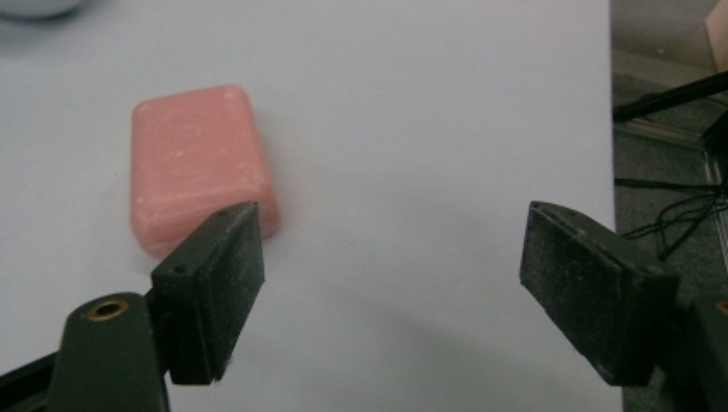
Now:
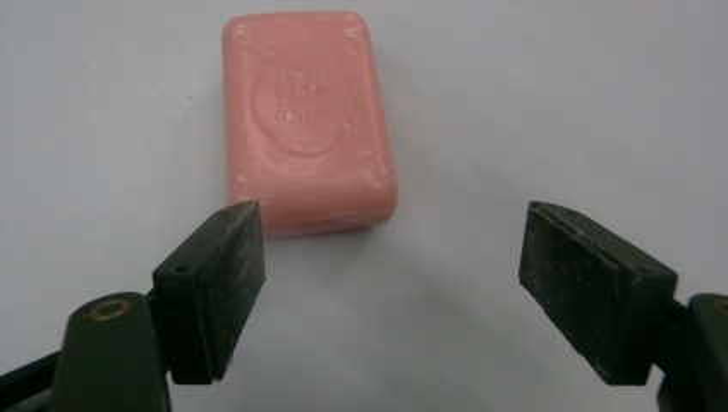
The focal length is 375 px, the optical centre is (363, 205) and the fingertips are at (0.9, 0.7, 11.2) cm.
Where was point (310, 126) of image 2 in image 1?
[195, 157]
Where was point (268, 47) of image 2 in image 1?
[165, 114]
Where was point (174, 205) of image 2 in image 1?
[96, 253]
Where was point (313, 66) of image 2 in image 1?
[199, 119]
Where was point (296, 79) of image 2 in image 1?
[185, 130]
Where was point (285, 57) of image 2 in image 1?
[178, 118]
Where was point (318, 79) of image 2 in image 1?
[203, 127]
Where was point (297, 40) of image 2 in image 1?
[188, 106]
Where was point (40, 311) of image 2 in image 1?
out of view
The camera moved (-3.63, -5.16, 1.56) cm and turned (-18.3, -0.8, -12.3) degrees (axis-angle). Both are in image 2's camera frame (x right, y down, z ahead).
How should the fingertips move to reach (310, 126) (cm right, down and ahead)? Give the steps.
Same point in image 1: (195, 157)
Lens distortion: small
Corrected for the turn = (195, 157) rotated by (18.3, 0.8, 12.3) degrees = (211, -13)
Disparity in y = -13 − 126 = -139 px
Pixels from centre = -13 − 205 = -218 px
Depth = (focal length × move down − pixels from centre × move ahead) ÷ disparity = (375 × (-5.16) − (-218) × 1.56) ÷ (-139) = (-1935 − (-340.08)) ÷ (-139) = -1594.92 ÷ (-139) = 11.5 cm
Right of the camera = (x − centre x) × depth ÷ focal length = (310 − 363) × 11.5 ÷ 375 = -1.6 cm
Down from the camera = (y − centre y) × depth ÷ focal length = (126 − 205) × 11.5 ÷ 375 = -2.4 cm
From the fingertips = (right, down, depth) − fingertips = (-1.6, -2.4, 11.5) − (0.9, 0.7, 11.2) = (-2.5, -3.1, 0.3) cm
Between the fingers? no
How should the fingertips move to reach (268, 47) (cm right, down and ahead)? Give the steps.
Same point in image 1: (165, 114)
Lens distortion: small
Corrected for the turn = (165, 114) rotated by (18.3, 0.8, 12.3) degrees = (181, -76)
Disparity in y = -76 − 47 = -123 px
Pixels from centre = -76 − 205 = -281 px
Depth = (focal length × move down − pixels from centre × move ahead) ÷ disparity = (375 × (-5.16) − (-281) × 1.56) ÷ (-123) = (-1935 − (-438.36)) ÷ (-123) = -1496.64 ÷ (-123) = 12.2 cm
Right of the camera = (x − centre x) × depth ÷ focal length = (268 − 363) × 12.2 ÷ 375 = -3.1 cm
Down from the camera = (y − centre y) × depth ÷ focal length = (47 − 205) × 12.2 ÷ 375 = -5.1 cm
From the fingertips = (right, down, depth) − fingertips = (-3.1, -5.1, 12.2) − (0.9, 0.7, 11.2) = (-4.0, -5.8, 1.0) cm
Between the fingers? no
